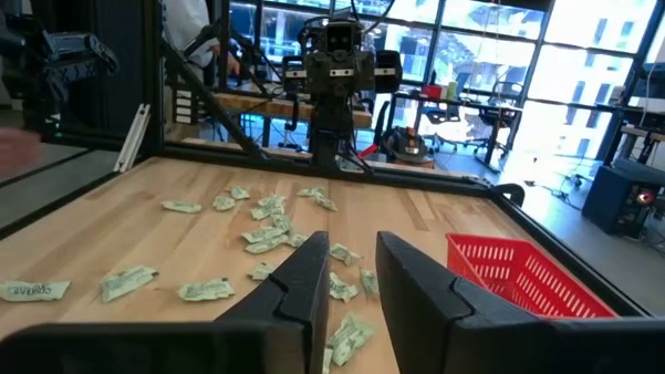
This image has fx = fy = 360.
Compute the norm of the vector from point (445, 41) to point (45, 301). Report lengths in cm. 467.0 cm
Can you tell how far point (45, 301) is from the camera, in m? 0.320 m
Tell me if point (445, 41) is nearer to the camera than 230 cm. no
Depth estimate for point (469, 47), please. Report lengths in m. 4.298 m
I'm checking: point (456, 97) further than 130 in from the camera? yes
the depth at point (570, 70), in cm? 426.5 cm
